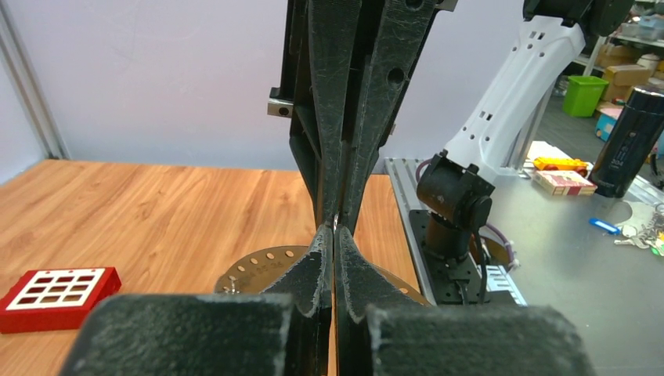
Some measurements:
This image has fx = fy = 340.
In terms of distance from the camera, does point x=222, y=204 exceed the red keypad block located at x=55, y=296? Yes
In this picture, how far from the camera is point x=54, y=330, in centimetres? The camera is 36.7 centimetres from point x=54, y=330.
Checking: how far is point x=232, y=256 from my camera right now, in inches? 18.9 inches from the camera.
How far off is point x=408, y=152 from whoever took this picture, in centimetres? Close to 77.9 centimetres.
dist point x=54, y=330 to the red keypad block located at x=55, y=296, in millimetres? It's about 37 millimetres.
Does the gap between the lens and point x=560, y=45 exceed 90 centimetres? No
